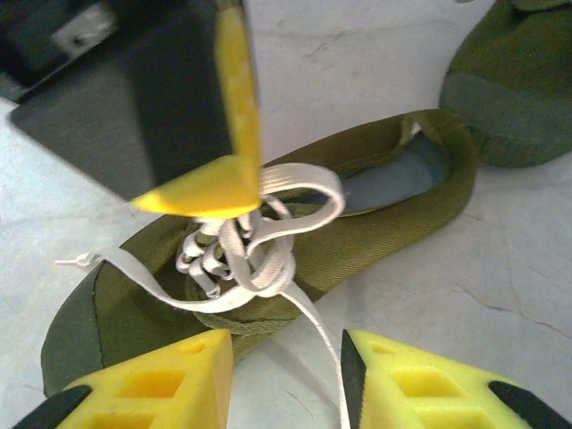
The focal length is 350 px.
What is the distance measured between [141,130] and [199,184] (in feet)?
0.064

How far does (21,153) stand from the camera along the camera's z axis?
32.0 centimetres

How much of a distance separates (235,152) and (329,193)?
39mm

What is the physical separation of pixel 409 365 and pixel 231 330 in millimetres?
106

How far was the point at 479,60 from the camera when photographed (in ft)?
0.712

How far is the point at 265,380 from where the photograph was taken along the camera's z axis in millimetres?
193

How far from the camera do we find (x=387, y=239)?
6.65 inches

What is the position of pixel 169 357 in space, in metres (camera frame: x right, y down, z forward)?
(-0.024, 0.030, 0.075)

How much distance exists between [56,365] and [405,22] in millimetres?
354

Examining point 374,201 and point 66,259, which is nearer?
point 374,201

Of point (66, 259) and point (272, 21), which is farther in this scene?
point (272, 21)

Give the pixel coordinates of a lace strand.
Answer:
(327, 338)

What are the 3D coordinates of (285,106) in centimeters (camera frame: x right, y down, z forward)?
(0.3, -8.8, 28.4)

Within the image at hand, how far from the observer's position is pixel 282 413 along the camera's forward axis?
0.184 metres

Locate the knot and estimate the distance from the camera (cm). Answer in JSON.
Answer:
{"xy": [258, 264], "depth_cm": 14.2}

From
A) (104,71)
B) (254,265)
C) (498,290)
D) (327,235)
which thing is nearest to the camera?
(104,71)

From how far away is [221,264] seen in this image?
16.0 centimetres

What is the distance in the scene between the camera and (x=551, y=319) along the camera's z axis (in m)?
0.181

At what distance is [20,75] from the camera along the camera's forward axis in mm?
87
